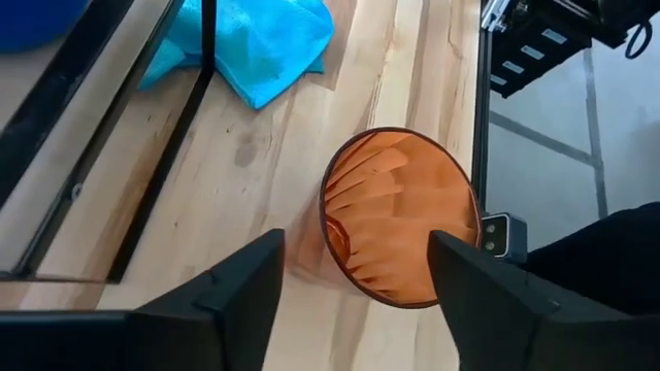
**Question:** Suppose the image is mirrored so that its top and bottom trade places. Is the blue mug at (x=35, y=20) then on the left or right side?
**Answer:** left

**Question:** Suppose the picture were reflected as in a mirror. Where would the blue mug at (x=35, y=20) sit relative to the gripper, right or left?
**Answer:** right

